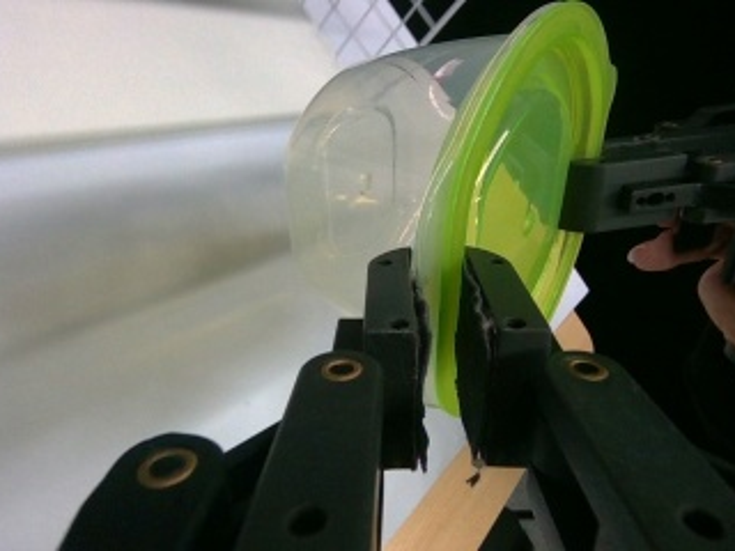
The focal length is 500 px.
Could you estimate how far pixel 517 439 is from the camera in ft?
0.262

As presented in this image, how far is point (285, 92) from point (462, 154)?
25.2 cm

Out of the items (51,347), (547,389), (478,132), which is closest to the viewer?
(547,389)

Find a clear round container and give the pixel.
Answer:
[354, 189]

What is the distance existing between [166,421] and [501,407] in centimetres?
16.2

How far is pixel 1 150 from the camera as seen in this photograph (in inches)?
7.99

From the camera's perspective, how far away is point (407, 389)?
0.259 ft

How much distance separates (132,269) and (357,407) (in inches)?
7.37

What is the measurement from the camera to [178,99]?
263mm

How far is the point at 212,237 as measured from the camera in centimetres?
25.4

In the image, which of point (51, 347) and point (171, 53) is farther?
point (171, 53)

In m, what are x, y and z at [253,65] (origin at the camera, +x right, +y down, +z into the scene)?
(-0.071, -0.131, 0.313)

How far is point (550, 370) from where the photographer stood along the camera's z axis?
0.230ft

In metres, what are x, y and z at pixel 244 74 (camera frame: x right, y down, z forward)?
(-0.074, -0.122, 0.304)

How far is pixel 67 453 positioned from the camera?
176mm

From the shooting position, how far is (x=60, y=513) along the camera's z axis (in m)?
0.167

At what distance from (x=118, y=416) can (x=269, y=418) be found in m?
0.063

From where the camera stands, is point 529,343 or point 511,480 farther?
point 511,480
